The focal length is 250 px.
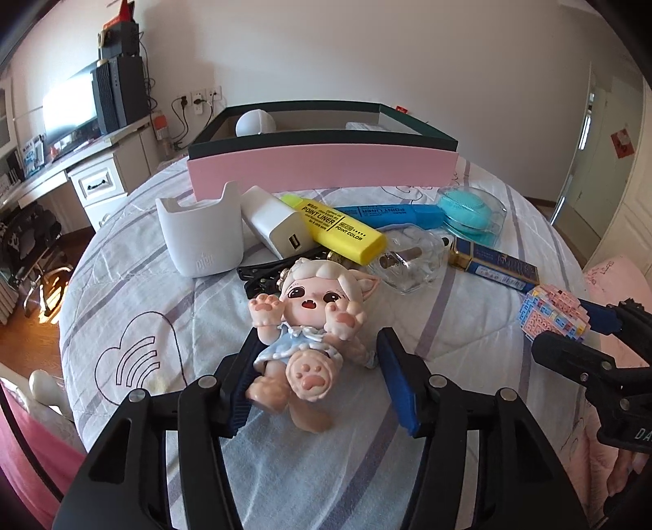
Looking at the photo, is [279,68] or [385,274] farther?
[279,68]

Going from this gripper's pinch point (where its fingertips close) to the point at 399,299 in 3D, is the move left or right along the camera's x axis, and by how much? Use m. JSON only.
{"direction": "right", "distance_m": 0.047}

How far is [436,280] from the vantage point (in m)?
0.15

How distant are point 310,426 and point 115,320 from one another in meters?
0.14

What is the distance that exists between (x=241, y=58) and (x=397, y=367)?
4.849ft

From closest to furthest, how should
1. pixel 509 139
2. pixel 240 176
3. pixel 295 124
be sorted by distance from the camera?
pixel 240 176 → pixel 295 124 → pixel 509 139

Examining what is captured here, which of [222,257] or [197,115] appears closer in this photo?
[222,257]

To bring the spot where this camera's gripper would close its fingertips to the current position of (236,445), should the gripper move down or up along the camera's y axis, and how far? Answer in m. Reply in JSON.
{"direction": "down", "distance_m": 0.039}

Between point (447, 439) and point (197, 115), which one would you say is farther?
point (197, 115)

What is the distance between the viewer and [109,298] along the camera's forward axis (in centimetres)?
13.0

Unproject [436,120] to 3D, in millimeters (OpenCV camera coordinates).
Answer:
(772, -984, 1328)

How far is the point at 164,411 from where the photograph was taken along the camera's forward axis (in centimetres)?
5.9

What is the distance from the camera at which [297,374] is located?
0.07 meters

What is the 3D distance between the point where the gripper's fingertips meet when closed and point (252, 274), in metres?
0.05

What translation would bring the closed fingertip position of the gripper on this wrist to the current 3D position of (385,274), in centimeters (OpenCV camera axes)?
(4.0, -3.1, 1.7)

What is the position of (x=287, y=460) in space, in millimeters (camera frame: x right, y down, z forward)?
(-13, 77, 78)

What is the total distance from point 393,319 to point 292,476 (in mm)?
94

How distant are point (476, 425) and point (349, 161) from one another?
0.23 meters

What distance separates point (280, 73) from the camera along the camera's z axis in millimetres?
1031

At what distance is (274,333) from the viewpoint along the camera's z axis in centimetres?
9.0

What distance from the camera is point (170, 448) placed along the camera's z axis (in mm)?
74

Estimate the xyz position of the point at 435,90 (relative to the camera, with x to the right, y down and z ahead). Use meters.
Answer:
(0.740, -1.134, 1.182)

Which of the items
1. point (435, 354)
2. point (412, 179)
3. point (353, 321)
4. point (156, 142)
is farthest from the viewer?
point (156, 142)

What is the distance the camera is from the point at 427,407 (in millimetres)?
63

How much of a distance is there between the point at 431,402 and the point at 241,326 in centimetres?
9.8

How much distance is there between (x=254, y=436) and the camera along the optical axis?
85mm

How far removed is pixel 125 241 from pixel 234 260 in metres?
0.12
